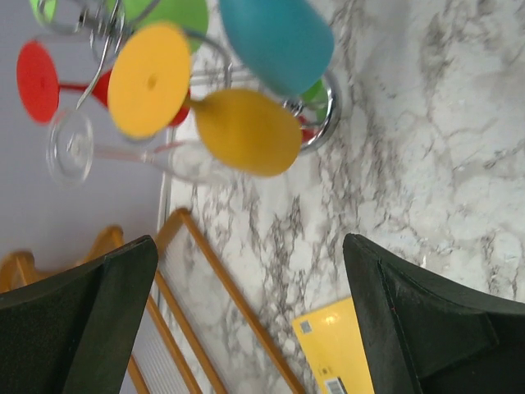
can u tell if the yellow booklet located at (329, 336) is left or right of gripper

Right

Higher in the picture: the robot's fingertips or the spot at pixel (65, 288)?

The robot's fingertips

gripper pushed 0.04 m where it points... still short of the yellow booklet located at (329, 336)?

Yes

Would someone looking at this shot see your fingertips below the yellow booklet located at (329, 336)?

No

